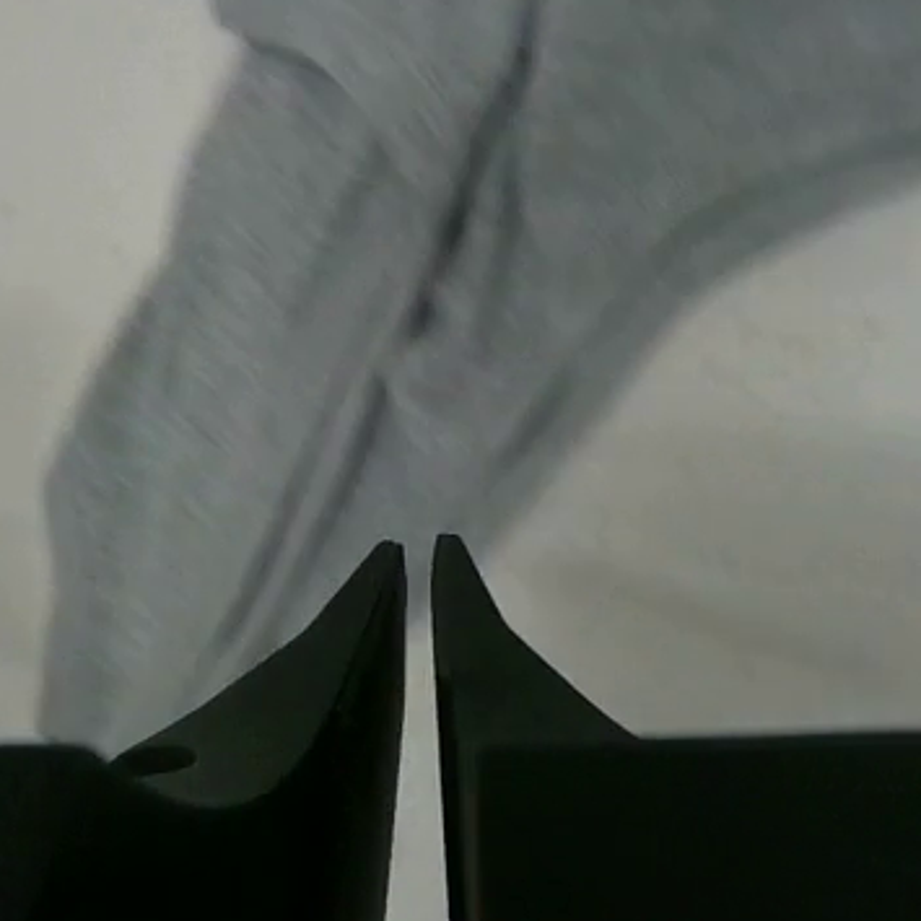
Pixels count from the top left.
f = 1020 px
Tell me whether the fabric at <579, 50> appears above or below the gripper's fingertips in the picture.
above
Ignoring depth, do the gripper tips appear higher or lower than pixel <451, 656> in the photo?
higher
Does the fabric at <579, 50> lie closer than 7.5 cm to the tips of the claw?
no
